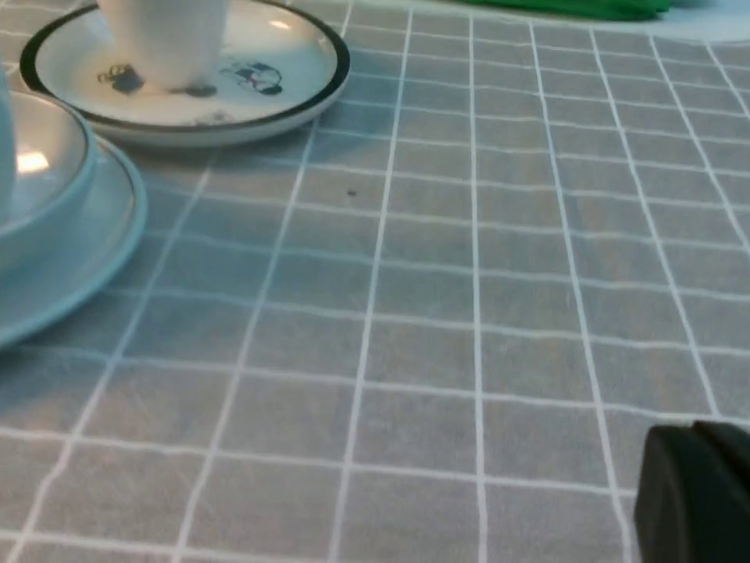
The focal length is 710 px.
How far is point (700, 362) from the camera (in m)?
0.313
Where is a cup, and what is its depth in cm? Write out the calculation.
Pixel: (166, 32)
Edges: (116, 45), (222, 45)
Size in the image = 222 − 116 = 106 px
Real size ≈ 5.9 cm
Depth = focal length × real size / size in the image = 710 × 5.9 / 106 = 39.5 cm
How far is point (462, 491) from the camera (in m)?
0.252
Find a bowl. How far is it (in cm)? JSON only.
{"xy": [55, 141], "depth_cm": 33.3}
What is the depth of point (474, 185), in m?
0.399
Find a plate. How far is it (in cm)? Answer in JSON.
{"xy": [281, 73], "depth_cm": 46.0}
